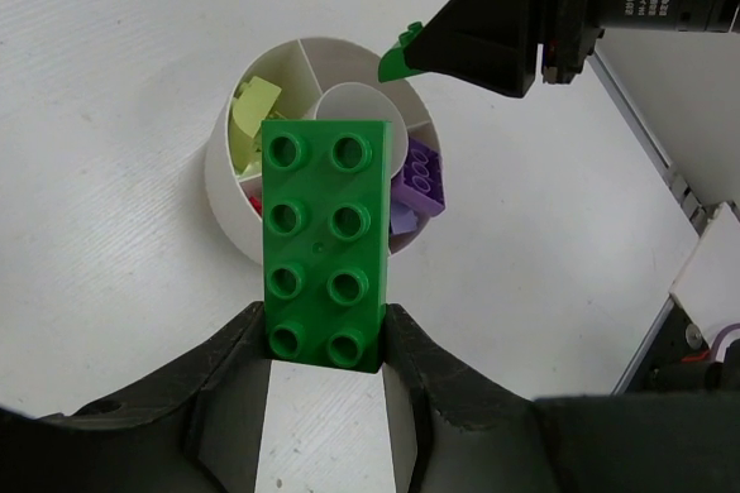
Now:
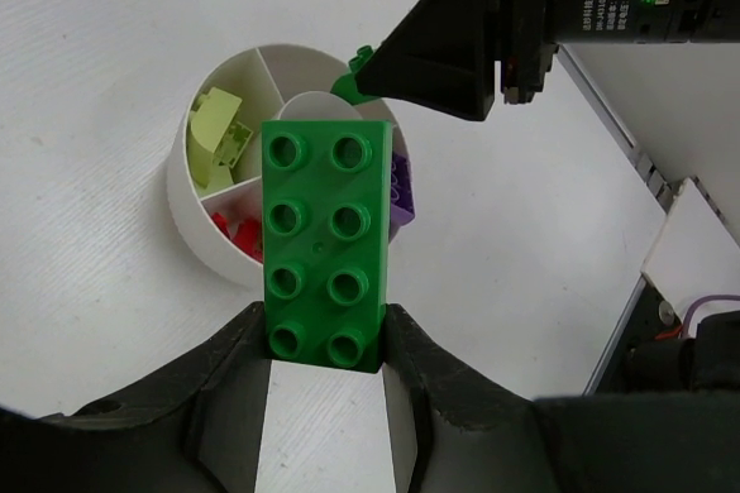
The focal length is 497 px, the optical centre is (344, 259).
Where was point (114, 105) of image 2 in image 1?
[160, 89]
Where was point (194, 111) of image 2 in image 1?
[236, 98]
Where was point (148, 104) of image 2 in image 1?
[192, 90]
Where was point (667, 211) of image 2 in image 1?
[700, 234]
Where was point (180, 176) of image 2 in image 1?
[219, 158]
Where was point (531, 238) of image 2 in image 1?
[558, 249]
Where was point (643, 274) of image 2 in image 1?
[671, 295]
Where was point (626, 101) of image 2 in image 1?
[664, 120]
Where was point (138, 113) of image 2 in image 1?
[182, 98]
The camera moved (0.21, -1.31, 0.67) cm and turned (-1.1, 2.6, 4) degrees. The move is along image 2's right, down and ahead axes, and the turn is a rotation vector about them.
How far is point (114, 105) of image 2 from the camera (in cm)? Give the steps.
Match in image 1: (160, 89)
Lens distortion: small
Corrected for the turn = (160, 89) rotated by (1.1, -2.6, -4) degrees = (120, 89)
Parallax in y = 89 - 105 = -16 px
Pixels from centre = 89 - 259 = -170 px
Depth = (focal length · move down - pixels from centre · move ahead) / parallax = (497 · (-1.31) - (-170) · 0.67) / (-16) = (-651.07 - (-113.9)) / (-16) = -537.17 / (-16) = 33.6 cm
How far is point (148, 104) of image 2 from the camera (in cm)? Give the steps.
Match in image 1: (192, 90)
Lens distortion: small
Corrected for the turn = (192, 90) rotated by (1.1, -2.6, -4) degrees = (154, 89)
Parallax in y = 89 - 104 = -15 px
Pixels from centre = 89 - 259 = -170 px
Depth = (focal length · move down - pixels from centre · move ahead) / parallax = (497 · (-1.31) - (-170) · 0.67) / (-15) = (-651.07 - (-113.9)) / (-15) = -537.17 / (-15) = 35.8 cm
